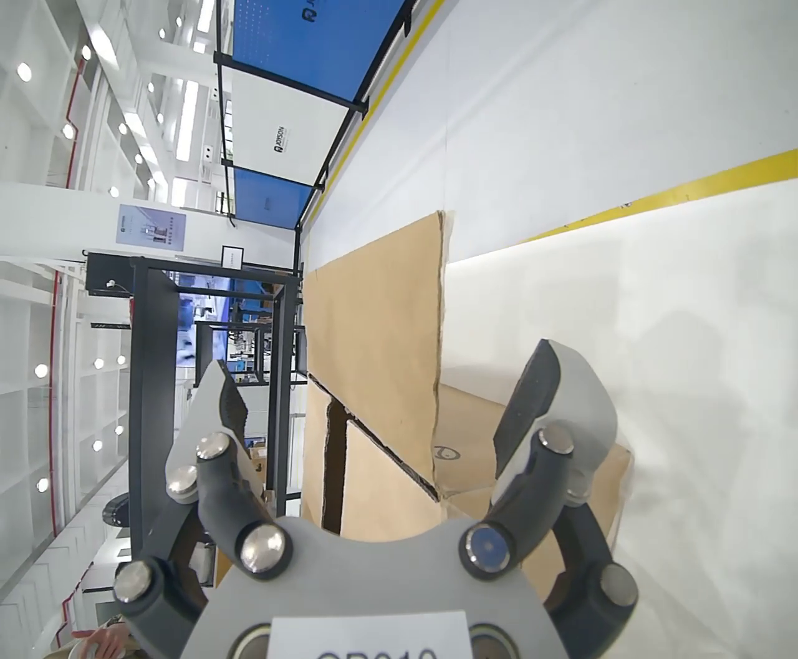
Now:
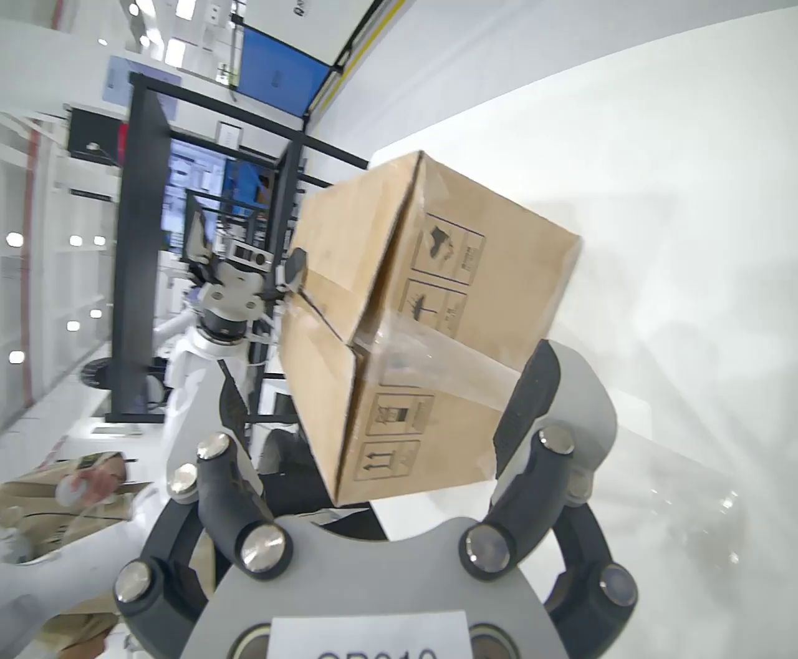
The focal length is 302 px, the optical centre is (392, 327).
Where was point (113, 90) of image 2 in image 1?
[126, 233]
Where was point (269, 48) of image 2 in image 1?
[258, 181]
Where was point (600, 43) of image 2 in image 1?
[547, 136]
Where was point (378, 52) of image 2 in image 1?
[353, 167]
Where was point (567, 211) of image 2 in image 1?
hidden
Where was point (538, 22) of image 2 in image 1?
[486, 127]
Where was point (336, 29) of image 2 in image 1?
[314, 155]
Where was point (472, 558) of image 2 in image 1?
on the gripper
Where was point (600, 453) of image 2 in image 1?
on the gripper
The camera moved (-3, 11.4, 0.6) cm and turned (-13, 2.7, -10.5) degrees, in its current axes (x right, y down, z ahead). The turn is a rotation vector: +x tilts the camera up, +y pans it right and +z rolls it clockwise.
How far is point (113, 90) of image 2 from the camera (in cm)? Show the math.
In image 1: (126, 233)
Lens distortion: too large to triangulate
Estimated depth ≈ 226.9 cm
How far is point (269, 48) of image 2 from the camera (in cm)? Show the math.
In image 1: (258, 181)
Lens distortion: too large to triangulate
Estimated depth ≈ 210.8 cm
